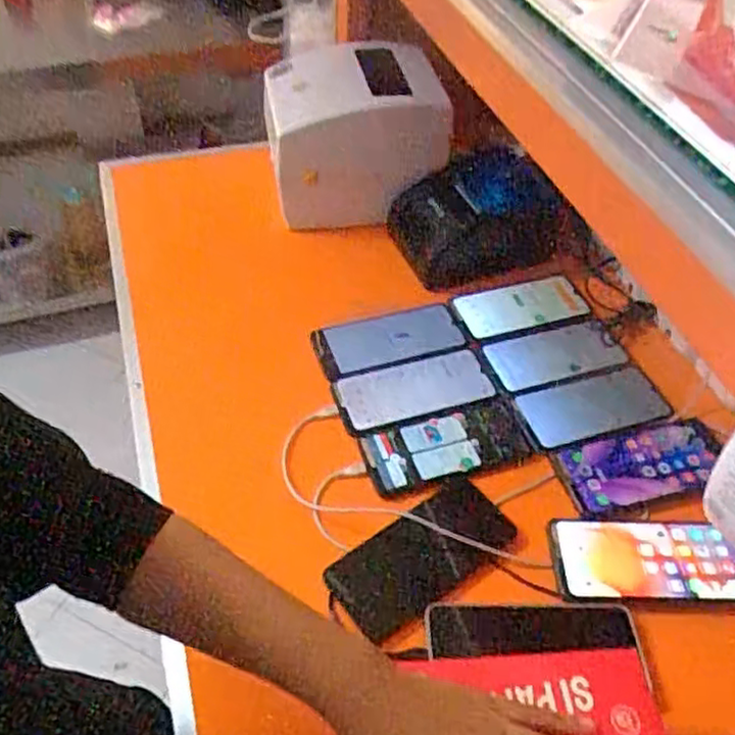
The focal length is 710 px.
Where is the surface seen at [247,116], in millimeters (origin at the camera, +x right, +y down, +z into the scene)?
(-268, -561, 1580)

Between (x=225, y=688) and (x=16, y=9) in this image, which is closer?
(x=225, y=688)

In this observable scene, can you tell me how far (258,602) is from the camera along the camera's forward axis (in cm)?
43.3

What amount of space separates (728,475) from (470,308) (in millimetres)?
483

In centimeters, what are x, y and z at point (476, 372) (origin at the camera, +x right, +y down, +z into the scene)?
(11.7, 0.5, 75.9)

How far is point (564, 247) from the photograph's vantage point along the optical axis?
34.12 inches

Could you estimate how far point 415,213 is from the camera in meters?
0.89

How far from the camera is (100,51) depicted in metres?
1.50

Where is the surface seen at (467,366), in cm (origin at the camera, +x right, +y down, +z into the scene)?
(10.7, -0.1, 76.0)

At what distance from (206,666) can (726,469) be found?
0.39 meters

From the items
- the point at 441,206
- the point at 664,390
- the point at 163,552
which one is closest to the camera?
the point at 163,552

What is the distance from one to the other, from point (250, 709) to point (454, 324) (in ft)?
1.49

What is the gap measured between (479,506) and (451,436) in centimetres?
8.2

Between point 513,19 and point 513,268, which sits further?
point 513,268

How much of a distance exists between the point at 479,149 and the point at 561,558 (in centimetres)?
43.9

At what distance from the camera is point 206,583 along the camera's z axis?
0.44 meters

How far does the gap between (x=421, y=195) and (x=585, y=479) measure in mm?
401

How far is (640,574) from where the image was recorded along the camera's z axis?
0.60 metres

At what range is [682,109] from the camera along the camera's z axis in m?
0.43

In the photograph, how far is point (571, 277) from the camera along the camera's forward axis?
88.4cm

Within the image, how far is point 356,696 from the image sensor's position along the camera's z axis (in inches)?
15.94

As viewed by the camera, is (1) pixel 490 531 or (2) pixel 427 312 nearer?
(1) pixel 490 531

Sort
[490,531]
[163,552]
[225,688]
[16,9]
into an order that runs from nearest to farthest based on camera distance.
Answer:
[163,552] < [225,688] < [490,531] < [16,9]
